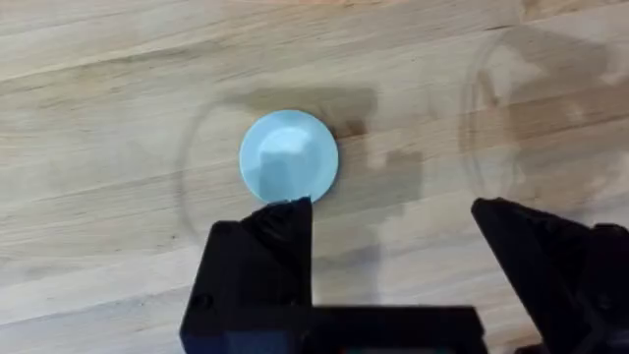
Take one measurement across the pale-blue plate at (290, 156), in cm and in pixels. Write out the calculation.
Physical size ~ 11.6 cm
Edge pixels: (239, 156), (338, 156)
Size in the image = 338 - 239 = 99 px
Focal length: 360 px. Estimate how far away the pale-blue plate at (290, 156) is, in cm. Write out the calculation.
Depth = focal length * physical size / size in the image = 360 * 11.6 / 99 = 42.2 cm
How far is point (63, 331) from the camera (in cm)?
43.7
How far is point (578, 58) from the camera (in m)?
0.429
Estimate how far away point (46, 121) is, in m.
0.405
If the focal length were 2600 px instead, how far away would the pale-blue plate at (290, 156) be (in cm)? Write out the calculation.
Depth = focal length * physical size / size in the image = 2600 * 11.6 / 99 = 304.6 cm
